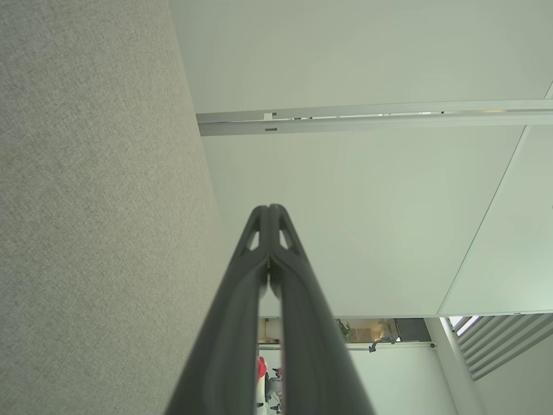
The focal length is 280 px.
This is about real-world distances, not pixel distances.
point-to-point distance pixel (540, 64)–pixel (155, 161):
0.908 meters
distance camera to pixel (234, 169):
0.901 meters
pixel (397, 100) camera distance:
0.756 meters
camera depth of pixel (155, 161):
0.298 meters
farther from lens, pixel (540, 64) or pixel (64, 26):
pixel (540, 64)
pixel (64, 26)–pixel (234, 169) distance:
0.732 meters
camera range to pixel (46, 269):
0.167 meters
